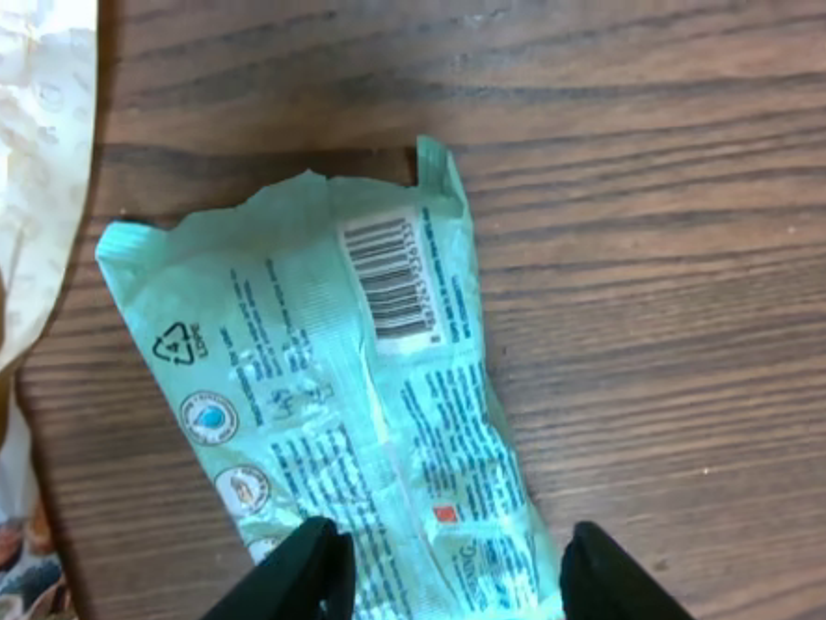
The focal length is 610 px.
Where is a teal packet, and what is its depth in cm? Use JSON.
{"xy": [296, 300], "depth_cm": 12.1}
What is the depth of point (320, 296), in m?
0.121
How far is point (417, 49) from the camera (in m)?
0.130
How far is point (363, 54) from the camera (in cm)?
12.9
